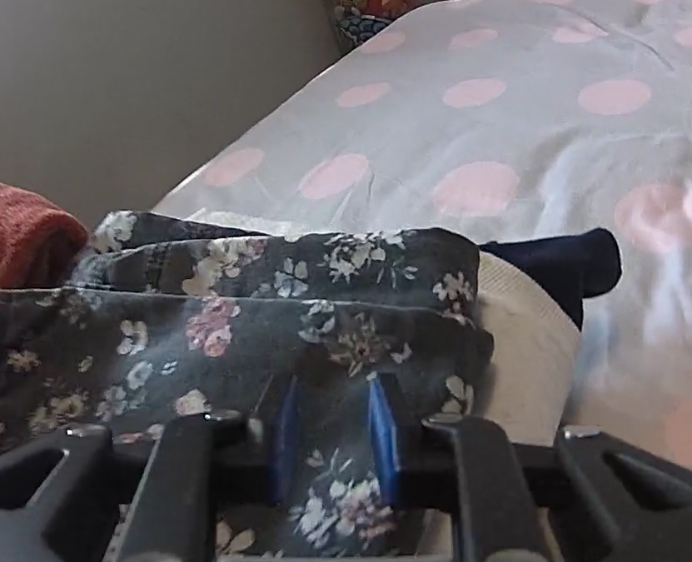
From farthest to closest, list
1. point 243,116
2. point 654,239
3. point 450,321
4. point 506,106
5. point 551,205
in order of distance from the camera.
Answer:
point 243,116 → point 506,106 → point 551,205 → point 654,239 → point 450,321

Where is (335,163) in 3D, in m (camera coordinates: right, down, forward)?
(-0.011, -0.117, 0.622)

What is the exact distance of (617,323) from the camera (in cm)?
35.4

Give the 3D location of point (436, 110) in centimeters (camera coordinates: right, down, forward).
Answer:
(9.6, -17.9, 64.0)

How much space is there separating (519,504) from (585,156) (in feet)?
1.551

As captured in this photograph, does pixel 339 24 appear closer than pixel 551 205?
No

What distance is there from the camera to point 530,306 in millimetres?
266

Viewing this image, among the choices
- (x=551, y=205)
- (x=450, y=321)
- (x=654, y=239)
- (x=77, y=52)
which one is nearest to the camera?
(x=450, y=321)

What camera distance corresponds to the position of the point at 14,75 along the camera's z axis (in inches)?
45.07

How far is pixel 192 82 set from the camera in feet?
4.895

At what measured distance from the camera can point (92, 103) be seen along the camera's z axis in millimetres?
1296

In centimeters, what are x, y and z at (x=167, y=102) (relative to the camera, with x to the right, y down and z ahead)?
(-43.7, -43.2, 145.0)

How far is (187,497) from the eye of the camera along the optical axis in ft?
0.239

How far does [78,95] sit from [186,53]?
12.42 inches

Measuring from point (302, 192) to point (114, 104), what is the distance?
3.108 ft

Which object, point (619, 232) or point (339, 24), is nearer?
point (619, 232)

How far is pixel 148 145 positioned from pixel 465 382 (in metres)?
1.369

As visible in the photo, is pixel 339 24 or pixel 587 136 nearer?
pixel 587 136

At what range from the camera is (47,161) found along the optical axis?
1.245 meters

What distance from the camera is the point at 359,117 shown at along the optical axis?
69.0 cm

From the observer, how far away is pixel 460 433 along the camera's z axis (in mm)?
94

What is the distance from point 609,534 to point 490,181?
46.7 cm

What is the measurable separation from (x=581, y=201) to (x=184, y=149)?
1.245 m
